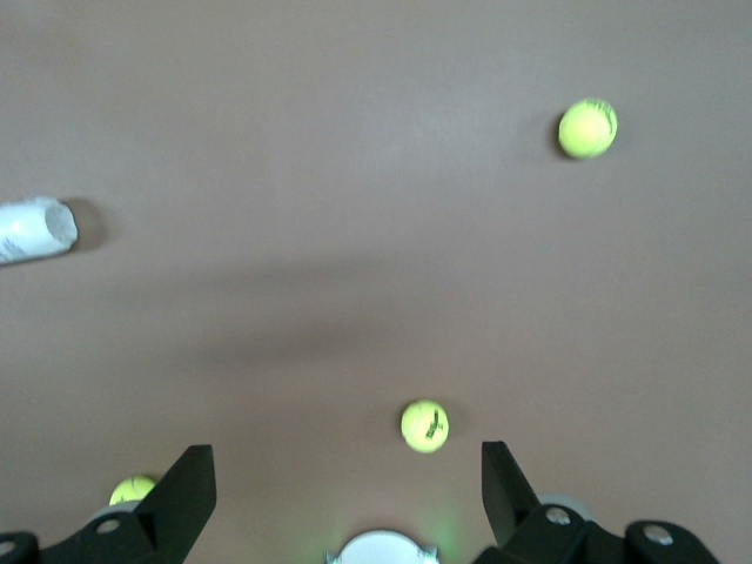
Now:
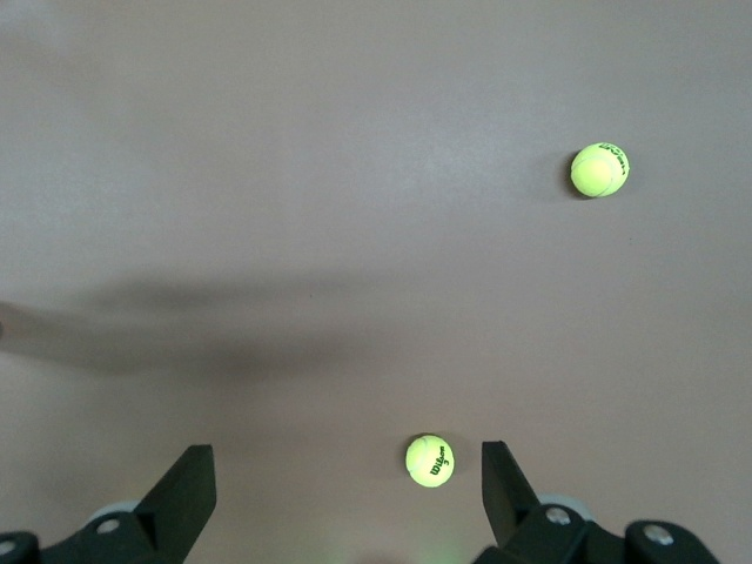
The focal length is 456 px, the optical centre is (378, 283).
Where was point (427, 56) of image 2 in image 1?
[409, 18]
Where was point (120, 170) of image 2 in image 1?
[105, 147]
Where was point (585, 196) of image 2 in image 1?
[574, 158]
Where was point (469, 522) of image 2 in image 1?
[465, 484]
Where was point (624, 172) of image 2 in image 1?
[612, 130]
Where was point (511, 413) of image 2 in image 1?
[504, 377]
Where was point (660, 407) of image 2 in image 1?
[653, 367]
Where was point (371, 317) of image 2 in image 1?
[363, 287]
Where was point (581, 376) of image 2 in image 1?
[573, 339]
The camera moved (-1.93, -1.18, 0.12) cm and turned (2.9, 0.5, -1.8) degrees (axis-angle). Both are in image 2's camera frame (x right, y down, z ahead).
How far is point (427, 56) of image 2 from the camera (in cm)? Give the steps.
Same point in image 1: (409, 18)
Lens distortion: small
Corrected for the turn = (409, 18) rotated by (-2.9, -0.5, 1.8) degrees = (412, 49)
Disparity in x = 412 - 427 = -15 px
Pixels from centre = 412 - 378 = 34 px
Depth = (focal length · move right - pixels from centre · move ahead) / disparity = (456 · (-1.93) - 34 · 0.12) / (-15) = (-880.08 - 4.08) / (-15) = -884.16 / (-15) = 58.9 cm
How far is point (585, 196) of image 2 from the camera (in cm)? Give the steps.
Same point in image 1: (574, 158)
Lens distortion: small
Corrected for the turn = (574, 158) rotated by (-2.9, -0.5, 1.8) degrees = (570, 189)
Disparity in x = 570 - 585 = -15 px
Pixels from centre = 570 - 378 = 192 px
Depth = (focal length · move right - pixels from centre · move ahead) / disparity = (456 · (-1.93) - 192 · 0.12) / (-15) = (-880.08 - 23.04) / (-15) = -903.12 / (-15) = 60.2 cm
